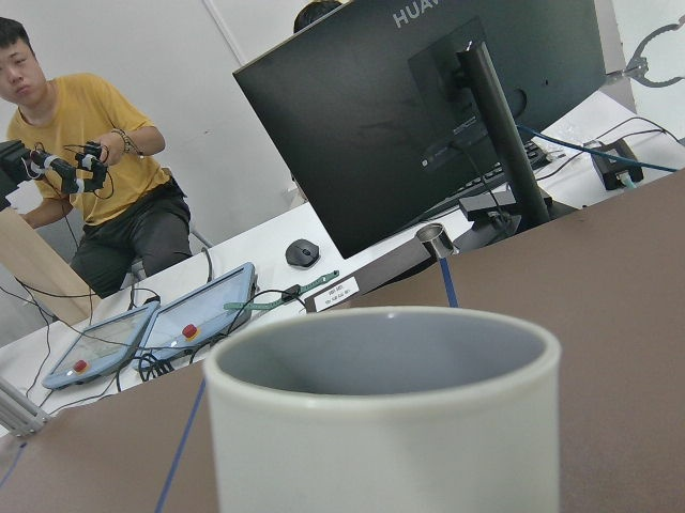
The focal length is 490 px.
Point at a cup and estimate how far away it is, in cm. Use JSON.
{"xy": [389, 408], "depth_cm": 9.8}
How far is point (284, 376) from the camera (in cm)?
16.2
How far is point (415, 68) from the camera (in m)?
0.67
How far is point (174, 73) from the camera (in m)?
2.39
